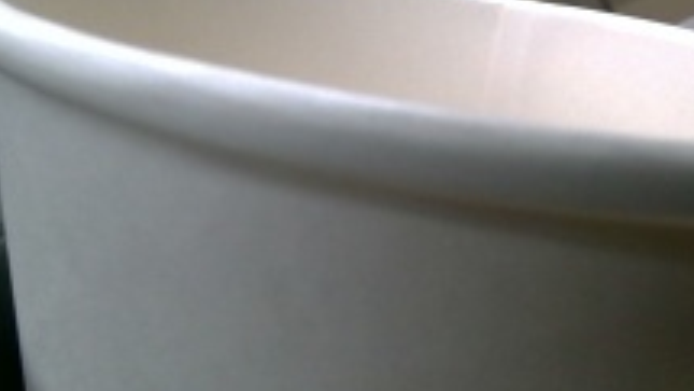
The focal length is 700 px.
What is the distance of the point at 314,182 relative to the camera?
42 millimetres

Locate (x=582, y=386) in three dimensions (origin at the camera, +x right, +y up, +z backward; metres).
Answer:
(0.016, -0.013, -0.049)

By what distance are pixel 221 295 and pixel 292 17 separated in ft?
0.318

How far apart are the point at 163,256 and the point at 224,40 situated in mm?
82

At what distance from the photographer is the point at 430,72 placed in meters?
0.137

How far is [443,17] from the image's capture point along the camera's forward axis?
13.6 centimetres

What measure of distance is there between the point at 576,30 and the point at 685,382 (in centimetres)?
8.3

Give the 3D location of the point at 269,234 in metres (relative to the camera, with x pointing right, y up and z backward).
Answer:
(-0.005, -0.002, -0.045)

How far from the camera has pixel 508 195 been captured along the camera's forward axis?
40 millimetres

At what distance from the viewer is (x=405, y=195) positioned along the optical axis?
42 millimetres

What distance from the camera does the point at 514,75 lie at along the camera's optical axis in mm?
128

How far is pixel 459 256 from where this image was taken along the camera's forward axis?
0.143 feet

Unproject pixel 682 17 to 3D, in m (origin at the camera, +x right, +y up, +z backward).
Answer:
(0.715, 0.381, -1.501)

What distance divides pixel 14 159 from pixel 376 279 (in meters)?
0.032

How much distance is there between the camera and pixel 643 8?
1504mm

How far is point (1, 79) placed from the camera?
0.053m

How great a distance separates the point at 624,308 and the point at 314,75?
0.317 feet
